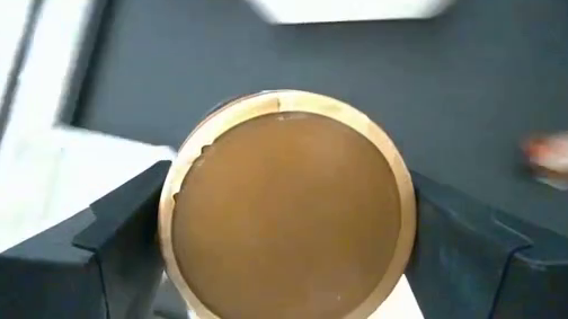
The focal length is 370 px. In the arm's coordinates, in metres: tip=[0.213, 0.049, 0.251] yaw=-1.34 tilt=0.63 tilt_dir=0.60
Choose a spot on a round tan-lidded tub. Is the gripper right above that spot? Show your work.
Round tan-lidded tub: at (286, 204)
Where the gripper would land: (277, 183)
Offset right in the picture: about 0.007 m
Offset up in the picture: about -0.006 m
Picture right, in the arm's axes = (cos(yaw), sin(yaw)) = (cos(-1.34), sin(-1.34)) = (0.229, -0.973)
Picture up, in the arm's axes = (-sin(yaw), cos(yaw)) = (0.973, 0.229)
Move = offset right * picture right + offset up * picture up = 0.007 * (0.229, -0.973) + (-0.006) * (0.973, 0.229) = (-0.004, -0.008) m
Target = tip + move = (0.213, 0.049) + (-0.004, -0.008) = (0.209, 0.041) m
Distance to move = sqrt((-0.004)^2 + (-0.008)^2) = 0.009 m
Lined up (within 0.02 m)? 0.009 < 0.02, so yes
